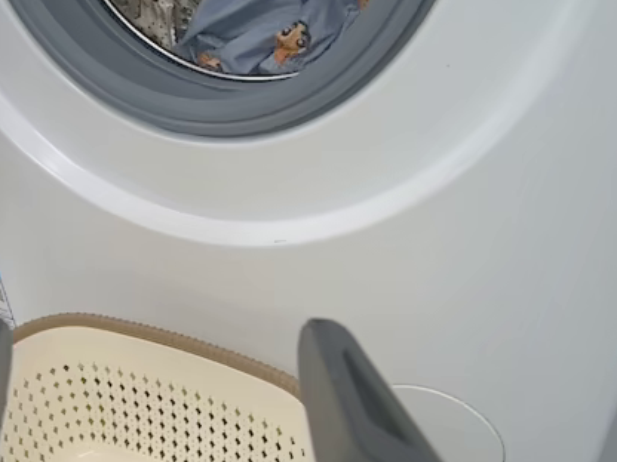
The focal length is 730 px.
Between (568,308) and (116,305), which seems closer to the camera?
(568,308)

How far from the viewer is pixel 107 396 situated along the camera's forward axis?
1.955ft

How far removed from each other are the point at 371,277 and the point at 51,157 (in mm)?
256

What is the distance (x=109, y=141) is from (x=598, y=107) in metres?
0.31

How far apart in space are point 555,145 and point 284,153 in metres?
0.16

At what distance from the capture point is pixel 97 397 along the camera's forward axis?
59.9cm

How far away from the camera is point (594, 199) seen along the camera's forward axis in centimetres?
40.7

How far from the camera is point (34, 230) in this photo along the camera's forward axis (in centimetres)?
58.6

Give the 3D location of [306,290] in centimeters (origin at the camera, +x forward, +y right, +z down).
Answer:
(51.1, -0.3, 4.2)

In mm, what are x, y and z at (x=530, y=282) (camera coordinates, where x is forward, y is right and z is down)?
(447, 120, 29)

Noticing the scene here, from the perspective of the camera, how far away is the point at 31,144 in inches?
21.09

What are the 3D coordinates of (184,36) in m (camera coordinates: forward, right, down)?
(0.568, -0.096, -0.154)

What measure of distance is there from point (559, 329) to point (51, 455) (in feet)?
1.36

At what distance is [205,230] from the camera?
521 mm

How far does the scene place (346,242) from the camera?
0.48 metres

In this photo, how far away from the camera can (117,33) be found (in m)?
0.53

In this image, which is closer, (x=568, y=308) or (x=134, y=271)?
(x=568, y=308)

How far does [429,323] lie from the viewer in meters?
0.49

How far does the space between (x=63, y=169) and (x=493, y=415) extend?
34.7cm

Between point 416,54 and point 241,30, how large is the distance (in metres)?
0.19
